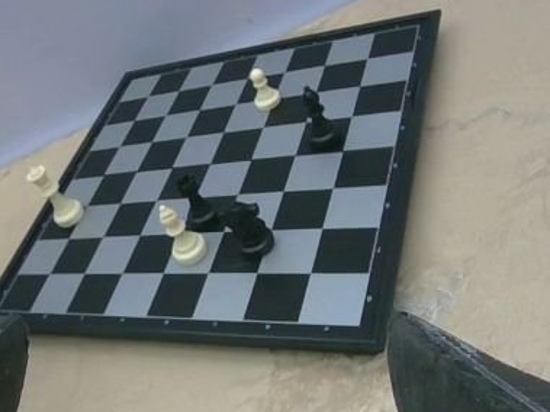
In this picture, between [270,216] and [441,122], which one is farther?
[441,122]

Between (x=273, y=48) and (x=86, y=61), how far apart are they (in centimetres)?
20.5

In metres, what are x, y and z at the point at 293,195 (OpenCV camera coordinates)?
(0.011, -0.007, 0.438)

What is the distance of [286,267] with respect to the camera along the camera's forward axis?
1.293 ft

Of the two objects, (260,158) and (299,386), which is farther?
(260,158)

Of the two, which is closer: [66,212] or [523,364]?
[523,364]

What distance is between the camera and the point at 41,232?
512mm

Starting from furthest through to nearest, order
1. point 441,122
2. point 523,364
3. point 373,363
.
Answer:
point 441,122, point 373,363, point 523,364

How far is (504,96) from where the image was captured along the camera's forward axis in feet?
1.537

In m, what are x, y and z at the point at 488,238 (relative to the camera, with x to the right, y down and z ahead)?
(0.125, 0.020, 0.387)

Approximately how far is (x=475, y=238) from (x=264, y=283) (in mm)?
128

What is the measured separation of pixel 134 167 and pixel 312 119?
0.167 metres

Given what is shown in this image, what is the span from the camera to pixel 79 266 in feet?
1.519

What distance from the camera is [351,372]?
35.3 centimetres

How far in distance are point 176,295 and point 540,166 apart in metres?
0.243

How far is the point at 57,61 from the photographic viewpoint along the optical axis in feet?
2.106

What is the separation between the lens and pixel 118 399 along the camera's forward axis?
390 mm

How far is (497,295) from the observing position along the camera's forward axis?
358 millimetres

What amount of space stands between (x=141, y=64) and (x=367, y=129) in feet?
1.005

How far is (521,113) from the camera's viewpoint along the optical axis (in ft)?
1.477

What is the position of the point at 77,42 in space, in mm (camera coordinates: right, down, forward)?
(-202, -166, 636)

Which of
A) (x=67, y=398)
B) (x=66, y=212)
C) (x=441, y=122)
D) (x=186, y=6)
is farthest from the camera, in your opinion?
(x=186, y=6)

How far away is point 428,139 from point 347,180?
7.4cm
